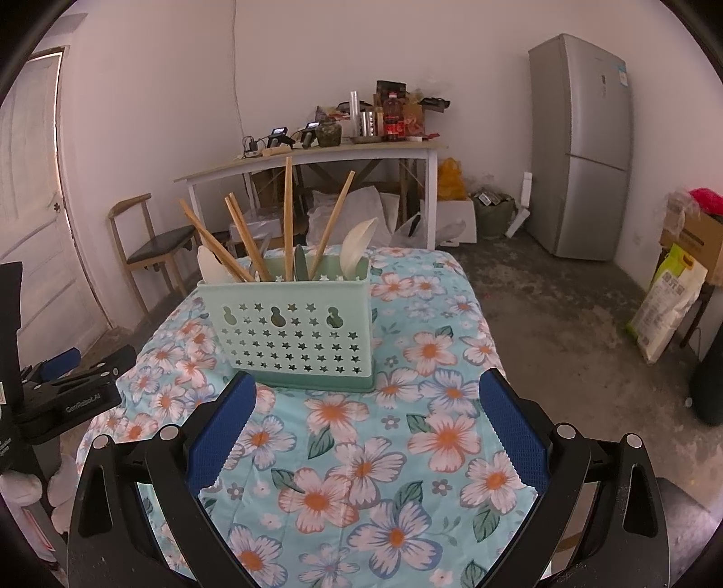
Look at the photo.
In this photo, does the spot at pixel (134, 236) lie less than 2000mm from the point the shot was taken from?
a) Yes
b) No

a) Yes

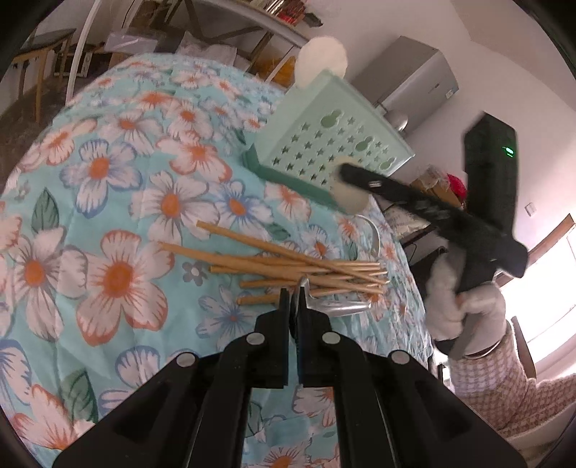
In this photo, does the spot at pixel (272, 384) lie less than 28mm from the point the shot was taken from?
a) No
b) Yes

a) No

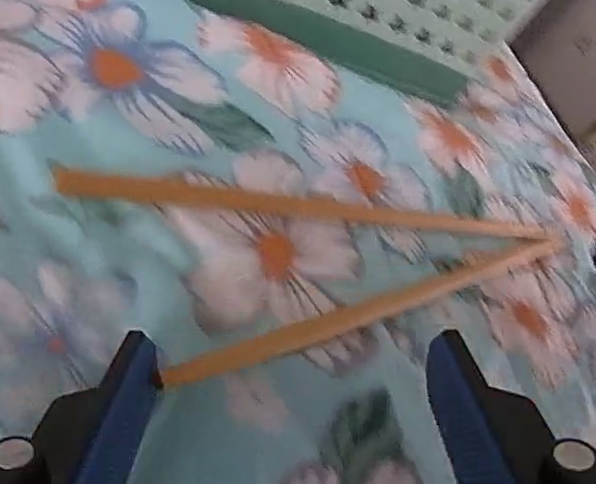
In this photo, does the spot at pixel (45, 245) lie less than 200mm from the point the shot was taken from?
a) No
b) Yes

b) Yes

